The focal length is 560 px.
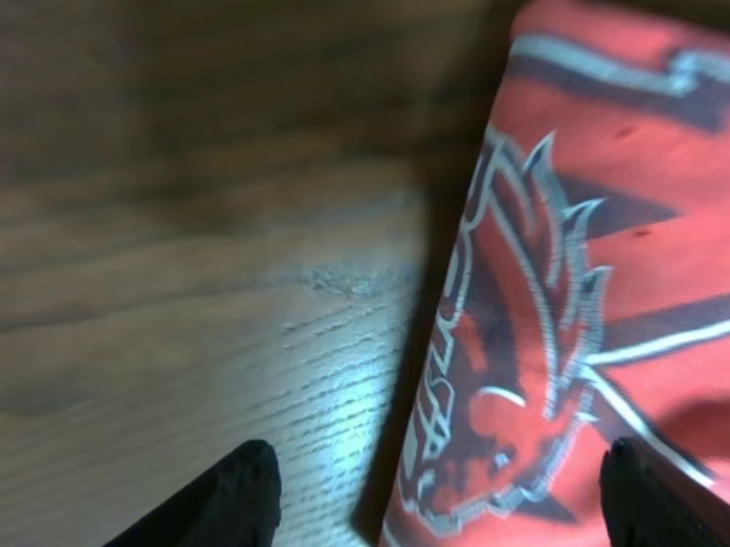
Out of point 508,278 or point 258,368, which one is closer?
point 508,278

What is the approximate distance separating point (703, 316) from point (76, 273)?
0.15 metres

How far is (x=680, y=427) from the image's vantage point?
121 mm

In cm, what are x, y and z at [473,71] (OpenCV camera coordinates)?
(2.8, -5.1, 14.0)

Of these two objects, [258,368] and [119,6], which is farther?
[258,368]

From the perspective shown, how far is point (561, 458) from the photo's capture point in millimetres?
125

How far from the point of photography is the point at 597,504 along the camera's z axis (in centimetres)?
12.6

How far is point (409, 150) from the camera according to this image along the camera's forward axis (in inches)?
5.66

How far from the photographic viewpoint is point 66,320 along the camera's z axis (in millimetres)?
149

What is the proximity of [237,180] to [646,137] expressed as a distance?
0.10 m

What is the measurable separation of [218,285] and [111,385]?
38mm

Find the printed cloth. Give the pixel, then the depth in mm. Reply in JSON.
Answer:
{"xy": [698, 270], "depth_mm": 113}

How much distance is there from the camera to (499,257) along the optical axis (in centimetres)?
12.4

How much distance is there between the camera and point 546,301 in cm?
12.1

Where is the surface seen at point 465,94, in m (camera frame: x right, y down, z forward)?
(0.026, -0.046, 0.141)

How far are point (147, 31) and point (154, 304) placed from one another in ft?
0.21

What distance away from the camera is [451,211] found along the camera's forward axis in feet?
0.49

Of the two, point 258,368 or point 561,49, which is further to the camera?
point 258,368
